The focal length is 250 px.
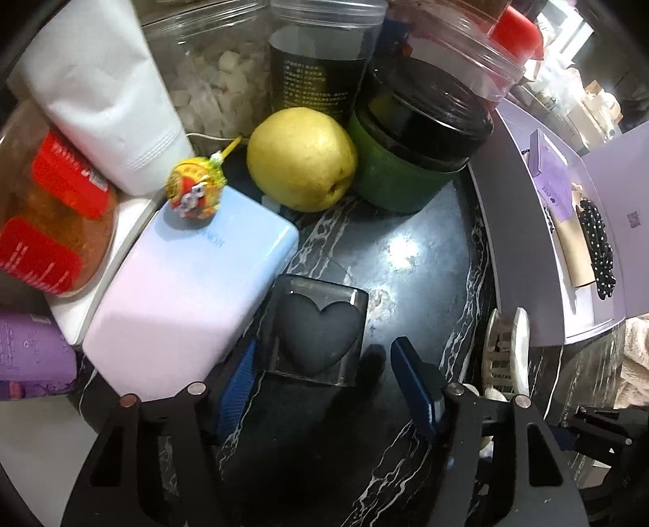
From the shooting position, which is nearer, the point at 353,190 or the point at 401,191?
the point at 401,191

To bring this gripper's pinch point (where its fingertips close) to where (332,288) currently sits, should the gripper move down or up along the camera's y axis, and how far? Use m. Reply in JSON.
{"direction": "up", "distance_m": 0.029}

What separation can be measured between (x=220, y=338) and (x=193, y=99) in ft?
0.420

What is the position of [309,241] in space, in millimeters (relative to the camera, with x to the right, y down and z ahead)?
(-8, -18, 141)

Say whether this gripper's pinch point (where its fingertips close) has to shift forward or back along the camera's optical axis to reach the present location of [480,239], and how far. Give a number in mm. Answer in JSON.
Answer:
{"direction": "forward", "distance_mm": 30}

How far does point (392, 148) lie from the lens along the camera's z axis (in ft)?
0.336

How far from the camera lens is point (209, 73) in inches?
3.63

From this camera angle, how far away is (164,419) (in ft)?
0.188

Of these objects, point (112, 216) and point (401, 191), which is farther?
point (401, 191)

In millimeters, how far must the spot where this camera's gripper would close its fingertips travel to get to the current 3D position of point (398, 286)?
53

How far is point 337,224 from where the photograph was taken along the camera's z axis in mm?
146

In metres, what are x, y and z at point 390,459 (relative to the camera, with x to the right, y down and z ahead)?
(0.040, 0.110, 0.114)

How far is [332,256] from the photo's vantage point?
0.141 meters

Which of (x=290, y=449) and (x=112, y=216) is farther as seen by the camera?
(x=290, y=449)

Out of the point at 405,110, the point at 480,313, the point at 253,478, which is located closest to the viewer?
the point at 405,110

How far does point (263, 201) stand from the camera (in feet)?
0.459

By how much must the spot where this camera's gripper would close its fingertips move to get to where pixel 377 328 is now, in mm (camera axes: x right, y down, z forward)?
(30, -5, 3)

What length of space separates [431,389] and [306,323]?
53 millimetres

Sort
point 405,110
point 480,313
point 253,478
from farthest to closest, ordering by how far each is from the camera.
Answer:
1. point 480,313
2. point 253,478
3. point 405,110

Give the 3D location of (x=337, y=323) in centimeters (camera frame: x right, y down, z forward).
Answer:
(0.6, 2.0, 9.8)

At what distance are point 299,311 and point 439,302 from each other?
0.307 feet

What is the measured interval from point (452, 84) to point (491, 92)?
40 mm

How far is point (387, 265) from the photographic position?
144 mm

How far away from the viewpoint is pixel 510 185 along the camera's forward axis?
0.133m

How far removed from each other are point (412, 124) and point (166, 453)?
213 millimetres

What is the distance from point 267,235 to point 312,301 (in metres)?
0.035

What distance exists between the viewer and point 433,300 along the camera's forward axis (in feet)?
0.466
